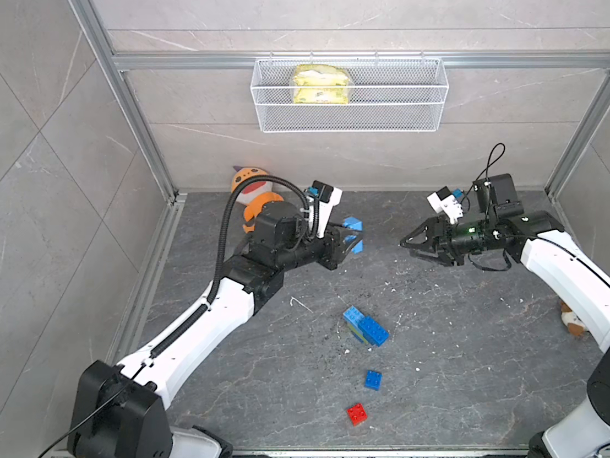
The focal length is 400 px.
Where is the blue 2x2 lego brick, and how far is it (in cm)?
(373, 380), 84.9 cm
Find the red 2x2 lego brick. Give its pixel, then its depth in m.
(357, 413), 0.812 m
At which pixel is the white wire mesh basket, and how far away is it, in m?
(311, 96), 0.883 m
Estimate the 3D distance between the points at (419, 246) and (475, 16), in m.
0.532
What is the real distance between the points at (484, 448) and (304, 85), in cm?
84.3
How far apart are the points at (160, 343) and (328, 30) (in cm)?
73.4
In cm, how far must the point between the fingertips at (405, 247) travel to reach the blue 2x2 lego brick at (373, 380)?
29.4
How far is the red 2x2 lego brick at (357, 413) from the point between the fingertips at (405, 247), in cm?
35.0
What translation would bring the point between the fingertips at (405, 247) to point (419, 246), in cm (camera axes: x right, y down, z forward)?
1.7, -0.5, -5.5
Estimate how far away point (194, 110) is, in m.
1.058
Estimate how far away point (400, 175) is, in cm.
119.9
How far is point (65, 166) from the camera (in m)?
0.810
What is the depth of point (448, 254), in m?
0.729
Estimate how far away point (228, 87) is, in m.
1.002
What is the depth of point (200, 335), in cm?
49.5
